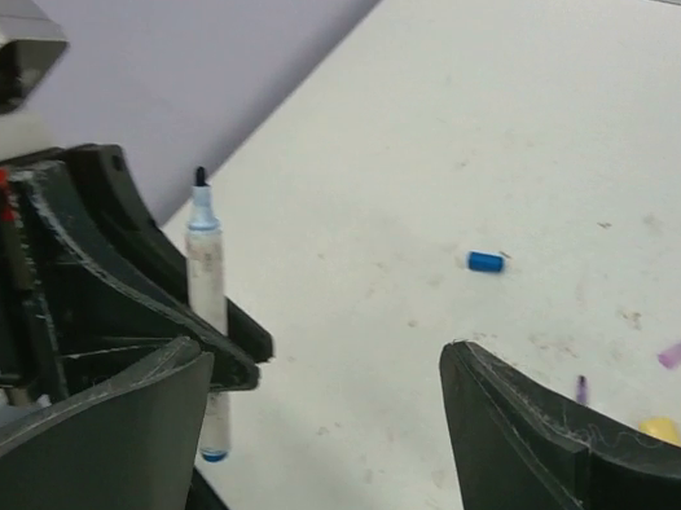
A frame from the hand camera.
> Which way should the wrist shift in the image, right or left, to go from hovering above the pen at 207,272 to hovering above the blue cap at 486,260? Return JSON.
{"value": "right"}
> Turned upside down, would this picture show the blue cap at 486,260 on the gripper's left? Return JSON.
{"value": "yes"}
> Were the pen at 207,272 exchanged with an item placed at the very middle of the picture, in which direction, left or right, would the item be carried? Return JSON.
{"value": "left"}
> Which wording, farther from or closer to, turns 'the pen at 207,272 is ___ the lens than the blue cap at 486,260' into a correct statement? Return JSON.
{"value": "closer to"}
